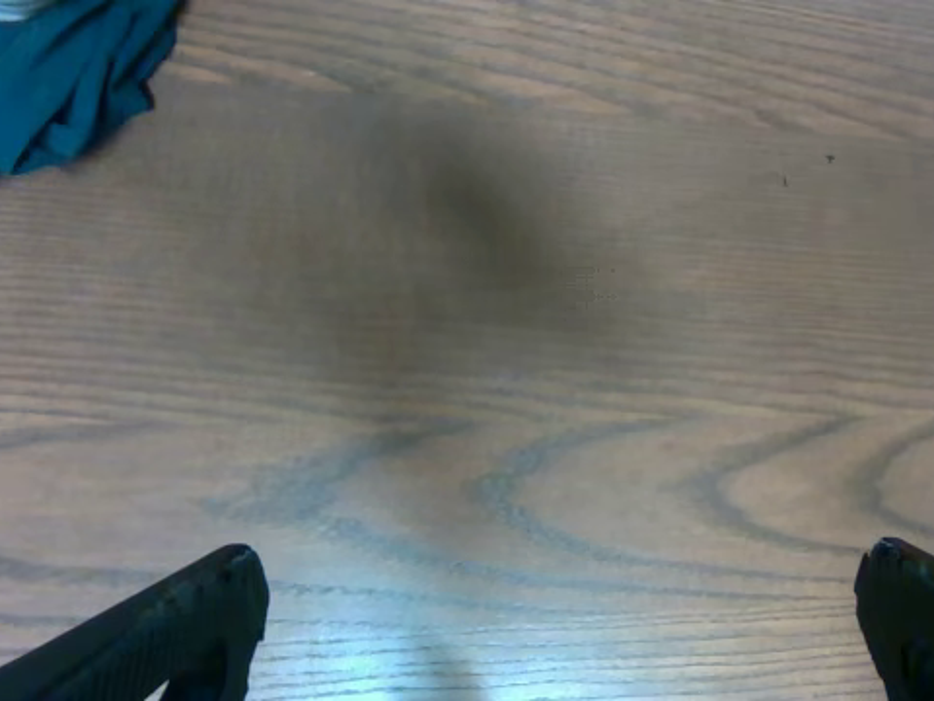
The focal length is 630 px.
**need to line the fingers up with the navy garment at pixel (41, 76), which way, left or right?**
Left, that's it.

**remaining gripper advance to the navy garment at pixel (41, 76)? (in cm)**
The navy garment at pixel (41, 76) is 23.8 centimeters ahead.

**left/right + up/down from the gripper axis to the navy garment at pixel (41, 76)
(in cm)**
The in-plane displacement from the gripper axis to the navy garment at pixel (41, 76) amounts to 23.6 centimeters left and 5.9 centimeters up.

